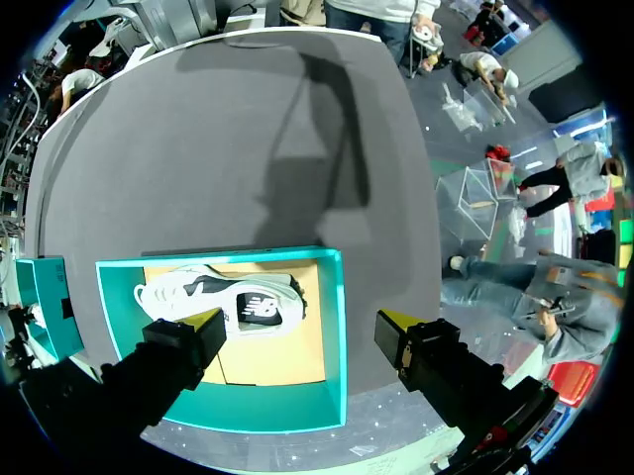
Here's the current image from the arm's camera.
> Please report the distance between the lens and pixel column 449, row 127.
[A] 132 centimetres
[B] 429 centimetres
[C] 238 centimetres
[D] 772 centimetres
A
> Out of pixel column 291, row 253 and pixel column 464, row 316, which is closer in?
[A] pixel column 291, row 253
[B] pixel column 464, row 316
A
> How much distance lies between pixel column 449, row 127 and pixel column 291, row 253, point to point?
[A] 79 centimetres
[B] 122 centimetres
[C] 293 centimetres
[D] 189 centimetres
D
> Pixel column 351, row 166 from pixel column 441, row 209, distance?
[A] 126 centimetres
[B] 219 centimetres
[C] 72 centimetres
A
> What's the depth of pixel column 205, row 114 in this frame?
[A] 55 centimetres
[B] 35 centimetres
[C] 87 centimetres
B
